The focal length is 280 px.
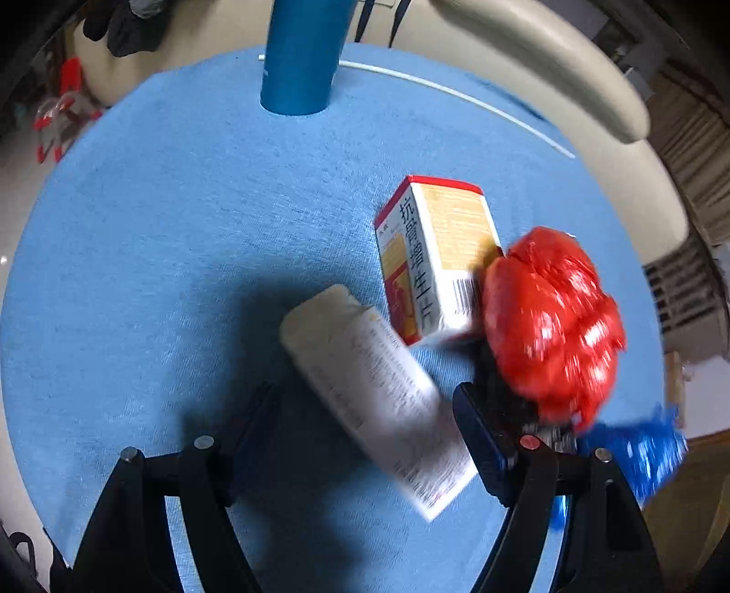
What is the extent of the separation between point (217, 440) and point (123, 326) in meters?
0.081

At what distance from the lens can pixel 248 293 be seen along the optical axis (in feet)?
0.396

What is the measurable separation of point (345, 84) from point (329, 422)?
289 millimetres

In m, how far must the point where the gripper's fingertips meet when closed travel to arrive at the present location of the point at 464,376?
0.053

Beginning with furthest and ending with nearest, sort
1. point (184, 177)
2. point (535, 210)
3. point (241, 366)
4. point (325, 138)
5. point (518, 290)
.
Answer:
point (535, 210), point (325, 138), point (184, 177), point (241, 366), point (518, 290)

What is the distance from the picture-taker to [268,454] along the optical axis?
0.329ft

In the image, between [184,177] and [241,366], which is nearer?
[241,366]

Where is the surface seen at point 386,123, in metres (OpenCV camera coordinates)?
(0.019, -0.159, 0.197)

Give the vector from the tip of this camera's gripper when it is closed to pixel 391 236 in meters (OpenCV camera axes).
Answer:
(0.014, -0.072, 0.004)

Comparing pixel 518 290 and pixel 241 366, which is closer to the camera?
pixel 518 290

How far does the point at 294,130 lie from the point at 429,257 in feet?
0.478

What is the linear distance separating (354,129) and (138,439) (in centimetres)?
23.8

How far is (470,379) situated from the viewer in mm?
137

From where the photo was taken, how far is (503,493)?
6.0cm

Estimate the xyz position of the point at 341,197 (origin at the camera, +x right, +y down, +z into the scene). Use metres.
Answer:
(-0.013, -0.067, 0.154)

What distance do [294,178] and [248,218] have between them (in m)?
0.040

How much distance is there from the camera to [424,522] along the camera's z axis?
0.105 meters

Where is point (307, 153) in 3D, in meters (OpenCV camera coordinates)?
(-0.037, -0.104, 0.161)

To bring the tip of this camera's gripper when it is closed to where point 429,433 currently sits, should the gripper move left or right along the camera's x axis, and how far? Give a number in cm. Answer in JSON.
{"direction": "right", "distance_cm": 2.7}

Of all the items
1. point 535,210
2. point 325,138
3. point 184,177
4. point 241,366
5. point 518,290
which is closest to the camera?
point 518,290

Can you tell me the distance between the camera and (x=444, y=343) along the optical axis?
12.8cm

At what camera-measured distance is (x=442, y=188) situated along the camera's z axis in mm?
118

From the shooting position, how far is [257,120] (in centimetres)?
16.2

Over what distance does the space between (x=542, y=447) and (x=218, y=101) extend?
0.296m

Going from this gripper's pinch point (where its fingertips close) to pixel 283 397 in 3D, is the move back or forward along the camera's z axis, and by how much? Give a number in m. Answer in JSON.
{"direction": "back", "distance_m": 0.020}

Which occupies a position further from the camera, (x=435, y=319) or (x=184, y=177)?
(x=184, y=177)

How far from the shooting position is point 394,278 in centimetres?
13.4
